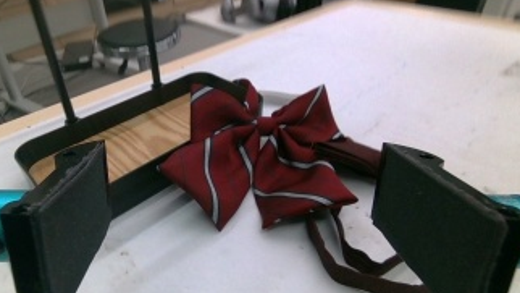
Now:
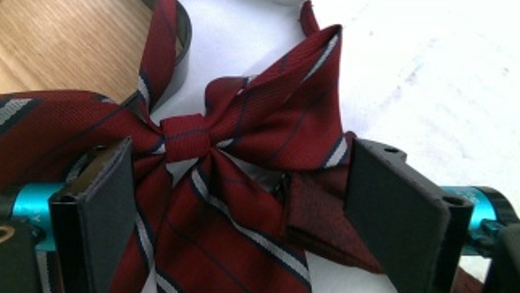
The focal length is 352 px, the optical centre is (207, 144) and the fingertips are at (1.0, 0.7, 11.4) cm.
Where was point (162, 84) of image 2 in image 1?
[254, 109]
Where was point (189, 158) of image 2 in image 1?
[268, 133]
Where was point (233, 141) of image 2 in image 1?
[286, 126]
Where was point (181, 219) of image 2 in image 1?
[266, 159]
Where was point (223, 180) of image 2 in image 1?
[285, 143]
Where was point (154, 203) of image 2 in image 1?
[253, 150]
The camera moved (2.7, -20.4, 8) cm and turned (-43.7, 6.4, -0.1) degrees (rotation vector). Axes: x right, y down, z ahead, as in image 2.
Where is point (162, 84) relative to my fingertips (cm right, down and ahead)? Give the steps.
In image 1: (254, 109)
Lens distortion: small
Corrected for the turn = (254, 109) rotated by (43.7, -6.4, 0.1) degrees = (226, -263)
Shift in y = -263 − 84 = -347 px
Pixels from centre = -263 − 144 = -407 px
Depth = (focal length × move down − pixels from centre × move ahead) / shift = (352 × (-20.4) − (-407) × 8) / (-347) = (-7180.8 − (-3256)) / (-347) = -3924.8 / (-347) = 11.3 cm
Right of the camera = (x − centre x) × depth / focal length = (162 − 207) × 11.3 / 352 = -1.4 cm
Down from the camera = (y − centre y) × depth / focal length = (84 − 144) × 11.3 / 352 = -1.9 cm
Offset = (right, down, depth) − fingertips = (-1.4, -1.9, 11.3) − (1.0, 0.7, 11.4) = (-2.4, -2.6, -0.1) cm
Between the fingers? no
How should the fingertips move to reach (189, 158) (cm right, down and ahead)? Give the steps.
In image 1: (268, 133)
Lens distortion: small
Corrected for the turn = (268, 133) rotated by (43.7, -6.4, 0.1) degrees = (243, -211)
Shift in y = -211 − 158 = -369 px
Pixels from centre = -211 − 144 = -355 px
Depth = (focal length × move down − pixels from centre × move ahead) / shift = (352 × (-20.4) − (-355) × 8) / (-369) = (-7180.8 − (-2840)) / (-369) = -4340.8 / (-369) = 11.8 cm
Right of the camera = (x − centre x) × depth / focal length = (189 − 207) × 11.8 / 352 = -0.6 cm
Down from the camera = (y − centre y) × depth / focal length = (158 − 144) × 11.8 / 352 = 0.5 cm
Offset = (right, down, depth) − fingertips = (-0.6, 0.5, 11.8) − (1.0, 0.7, 11.4) = (-1.6, -0.2, 0.4) cm
Between the fingers? maybe
